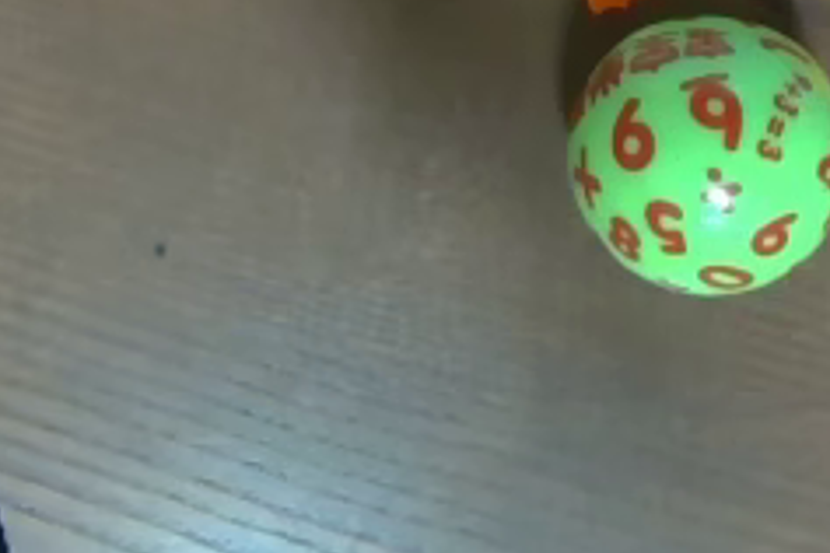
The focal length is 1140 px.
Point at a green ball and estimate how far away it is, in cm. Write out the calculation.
Location: (709, 148)
Endpoints: (709, 19), (709, 292)
Apparent span = 292 - 19 = 273 px
Physical span ≈ 6.2 cm
Distance from the camera = focal length · physical span / apparent span = 1140 · 6.2 / 273 = 25.9 cm
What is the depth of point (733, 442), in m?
0.300
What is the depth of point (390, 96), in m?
0.305
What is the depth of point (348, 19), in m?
0.307
